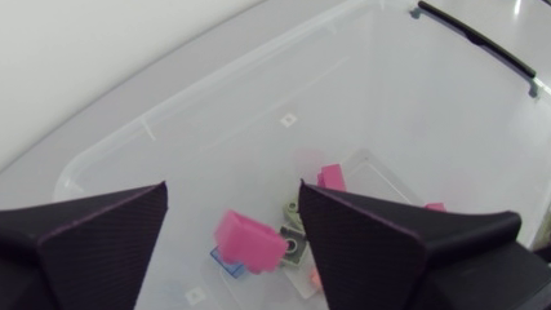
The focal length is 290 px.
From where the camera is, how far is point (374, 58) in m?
0.238

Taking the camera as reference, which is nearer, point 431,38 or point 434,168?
point 431,38

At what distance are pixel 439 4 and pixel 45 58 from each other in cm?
73.9

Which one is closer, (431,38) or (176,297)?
(431,38)

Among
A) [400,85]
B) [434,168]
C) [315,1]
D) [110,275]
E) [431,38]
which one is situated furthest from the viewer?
[315,1]

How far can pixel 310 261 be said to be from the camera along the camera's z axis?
269 mm

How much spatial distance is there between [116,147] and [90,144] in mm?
299

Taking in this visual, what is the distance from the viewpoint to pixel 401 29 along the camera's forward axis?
20.5cm

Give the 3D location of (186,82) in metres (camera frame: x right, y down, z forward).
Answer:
(-0.137, -0.112, 0.427)

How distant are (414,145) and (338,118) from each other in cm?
9.7

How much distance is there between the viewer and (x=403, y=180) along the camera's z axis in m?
0.302

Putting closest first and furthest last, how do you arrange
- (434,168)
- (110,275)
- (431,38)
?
1. (110,275)
2. (431,38)
3. (434,168)

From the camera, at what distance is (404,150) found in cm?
30.1

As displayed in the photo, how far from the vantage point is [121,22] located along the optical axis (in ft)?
1.278

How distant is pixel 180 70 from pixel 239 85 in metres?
0.317

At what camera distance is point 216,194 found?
8.67 inches

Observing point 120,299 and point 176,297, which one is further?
point 176,297

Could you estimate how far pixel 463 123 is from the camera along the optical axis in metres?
0.212

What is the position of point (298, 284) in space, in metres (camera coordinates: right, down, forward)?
(0.025, 0.123, 0.259)

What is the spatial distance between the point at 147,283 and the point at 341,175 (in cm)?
22.8

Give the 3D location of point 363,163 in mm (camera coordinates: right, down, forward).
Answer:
(99, 11, 320)

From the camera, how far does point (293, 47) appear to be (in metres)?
0.181

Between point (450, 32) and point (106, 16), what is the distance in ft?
1.498
